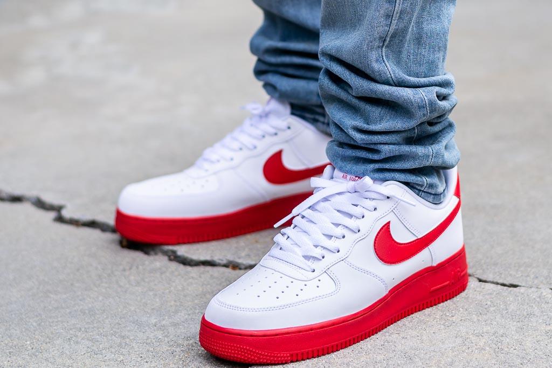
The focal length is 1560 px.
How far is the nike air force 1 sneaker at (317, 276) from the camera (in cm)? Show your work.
Opposite edges: (219, 291), (462, 291)
True size across the view ≈ 22.7 cm
Apparent size = 462 - 219 = 243 px
Depth = focal length · true size / apparent size = 1560 · 22.7 / 243 = 145.7 cm
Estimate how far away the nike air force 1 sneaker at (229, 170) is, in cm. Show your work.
Opposite edges: (133, 241), (312, 125)
True size across the view ≈ 22.8 cm
Apparent size = √((312 - 133)² + (241 - 125)²) = 213 px
Depth = focal length · true size / apparent size = 1560 · 22.8 / 213 = 167.0 cm
